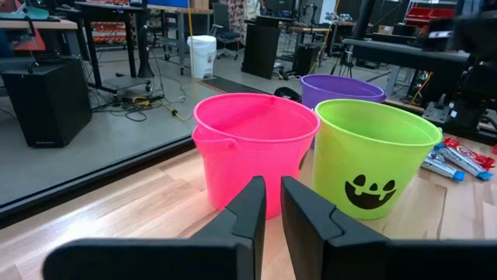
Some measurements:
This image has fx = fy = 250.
How far apart are the jaw tips and the green cup located at 352,173? I need it in mm. Return JSON. -> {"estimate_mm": 202}
